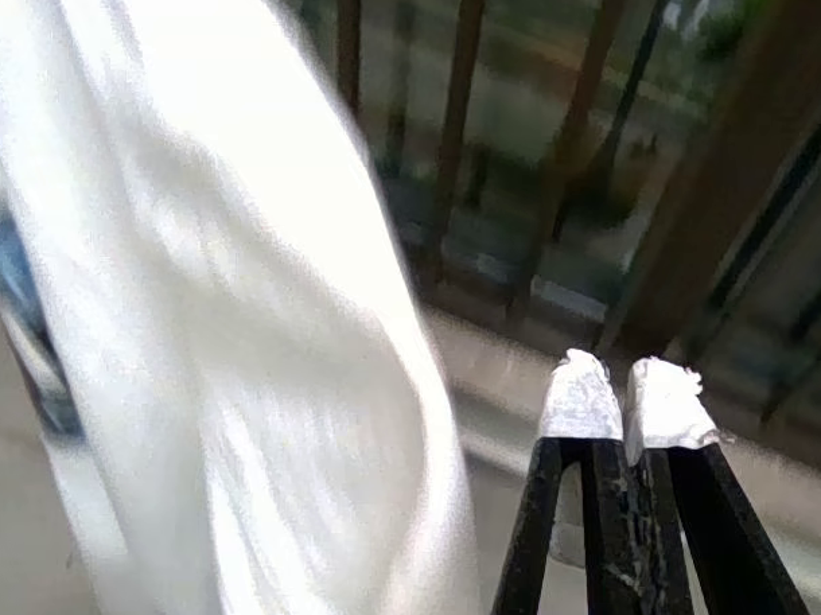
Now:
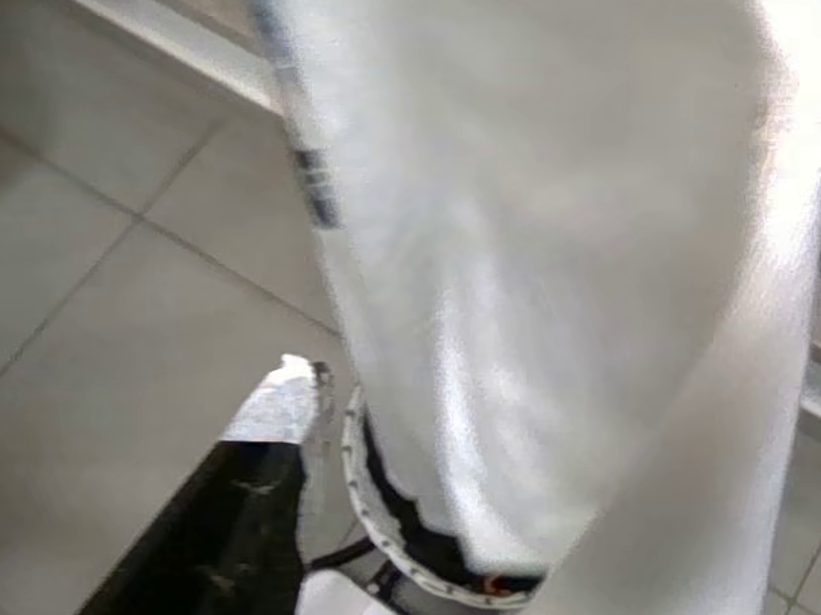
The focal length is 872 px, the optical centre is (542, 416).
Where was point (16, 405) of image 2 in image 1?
out of view
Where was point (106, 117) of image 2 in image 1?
out of view
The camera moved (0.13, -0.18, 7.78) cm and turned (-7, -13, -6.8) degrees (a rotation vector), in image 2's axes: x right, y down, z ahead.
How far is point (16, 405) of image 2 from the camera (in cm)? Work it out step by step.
Same point in image 1: out of view, so can't triangulate
Estimated depth: about 131.2 cm
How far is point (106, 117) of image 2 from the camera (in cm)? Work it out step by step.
Same point in image 1: out of view, so can't triangulate
Estimated depth: about 145.9 cm
